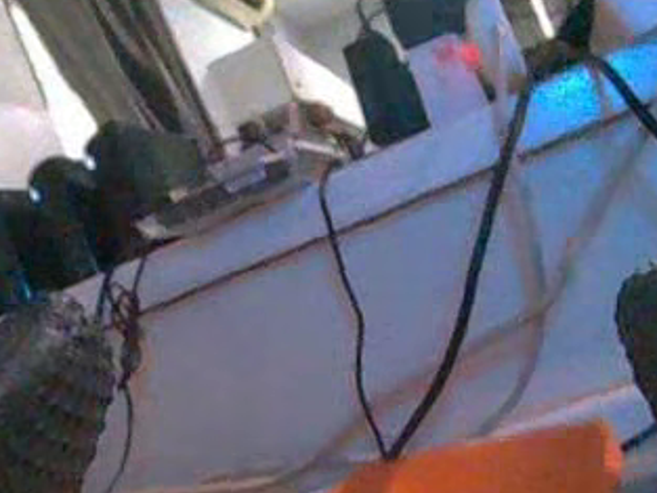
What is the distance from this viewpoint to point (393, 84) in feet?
1.894

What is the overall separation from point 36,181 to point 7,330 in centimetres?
59.8

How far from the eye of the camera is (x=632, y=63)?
0.470 meters

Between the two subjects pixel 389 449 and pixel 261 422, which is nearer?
pixel 389 449

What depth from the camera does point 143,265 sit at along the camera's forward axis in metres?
0.551

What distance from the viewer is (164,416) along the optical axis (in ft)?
1.868

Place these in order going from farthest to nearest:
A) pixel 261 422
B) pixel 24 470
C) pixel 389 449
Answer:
pixel 261 422 > pixel 389 449 > pixel 24 470

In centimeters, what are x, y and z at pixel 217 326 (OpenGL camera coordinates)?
(-7.4, -5.2, -55.4)

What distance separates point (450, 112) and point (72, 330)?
48.9 cm

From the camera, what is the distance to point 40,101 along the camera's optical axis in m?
1.297

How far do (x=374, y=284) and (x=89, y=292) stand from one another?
0.636 feet

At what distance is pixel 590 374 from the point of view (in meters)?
0.507

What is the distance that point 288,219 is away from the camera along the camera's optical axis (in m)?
0.526

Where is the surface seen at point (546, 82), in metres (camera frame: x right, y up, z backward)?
(0.124, 0.093, -0.489)

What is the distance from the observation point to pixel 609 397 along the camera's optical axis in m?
0.505

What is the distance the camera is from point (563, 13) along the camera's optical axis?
20.55 inches

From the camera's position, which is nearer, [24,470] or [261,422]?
[24,470]

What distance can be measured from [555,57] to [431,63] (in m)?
0.092

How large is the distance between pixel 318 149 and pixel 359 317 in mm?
108

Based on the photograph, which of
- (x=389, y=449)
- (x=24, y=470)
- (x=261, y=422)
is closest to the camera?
(x=24, y=470)

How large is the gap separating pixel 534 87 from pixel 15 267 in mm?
413

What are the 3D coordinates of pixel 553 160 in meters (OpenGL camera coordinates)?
(0.129, 0.050, -0.495)

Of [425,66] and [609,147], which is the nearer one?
[609,147]
